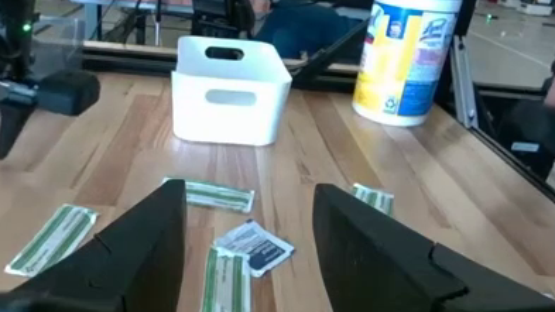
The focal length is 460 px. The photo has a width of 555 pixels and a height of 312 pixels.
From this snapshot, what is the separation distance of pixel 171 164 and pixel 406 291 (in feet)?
1.411

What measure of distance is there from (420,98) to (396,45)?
8.4 centimetres

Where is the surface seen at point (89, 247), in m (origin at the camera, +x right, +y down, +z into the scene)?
(-0.029, 0.014, 0.068)

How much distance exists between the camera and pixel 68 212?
0.379 m

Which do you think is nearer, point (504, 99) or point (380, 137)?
point (380, 137)

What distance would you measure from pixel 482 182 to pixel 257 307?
341mm

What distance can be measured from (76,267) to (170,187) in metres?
0.039

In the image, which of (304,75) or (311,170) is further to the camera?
(304,75)

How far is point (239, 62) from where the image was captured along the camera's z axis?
2.159 ft

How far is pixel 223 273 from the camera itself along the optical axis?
34.6cm

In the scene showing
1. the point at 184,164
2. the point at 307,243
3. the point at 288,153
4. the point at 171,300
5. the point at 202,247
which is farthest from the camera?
the point at 288,153

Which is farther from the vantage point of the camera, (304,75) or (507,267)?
(304,75)

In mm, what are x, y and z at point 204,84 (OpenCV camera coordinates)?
(-82, -80, 497)

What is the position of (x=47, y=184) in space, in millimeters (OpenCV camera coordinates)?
(-218, 27, 411)

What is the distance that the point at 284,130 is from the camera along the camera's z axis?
60.8 cm

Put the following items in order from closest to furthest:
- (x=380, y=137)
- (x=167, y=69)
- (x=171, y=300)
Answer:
(x=171, y=300), (x=380, y=137), (x=167, y=69)

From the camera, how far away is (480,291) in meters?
0.066

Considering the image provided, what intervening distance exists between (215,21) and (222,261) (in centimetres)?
44.4

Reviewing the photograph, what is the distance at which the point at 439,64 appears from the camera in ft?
2.094

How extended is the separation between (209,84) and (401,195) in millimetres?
234

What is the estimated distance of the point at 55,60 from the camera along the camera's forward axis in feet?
1.735

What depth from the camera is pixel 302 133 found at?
60.7 centimetres

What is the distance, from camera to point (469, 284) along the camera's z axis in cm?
6.7
